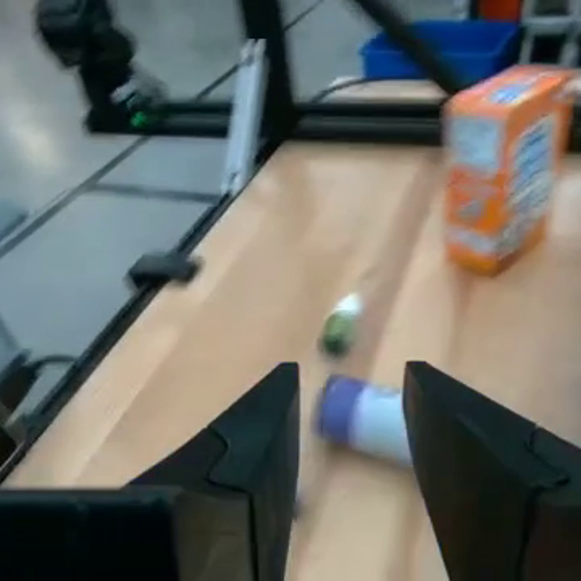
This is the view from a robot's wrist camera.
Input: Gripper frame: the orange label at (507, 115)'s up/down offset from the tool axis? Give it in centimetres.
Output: 4.7 centimetres up.
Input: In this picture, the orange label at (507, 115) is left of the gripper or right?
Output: Right.
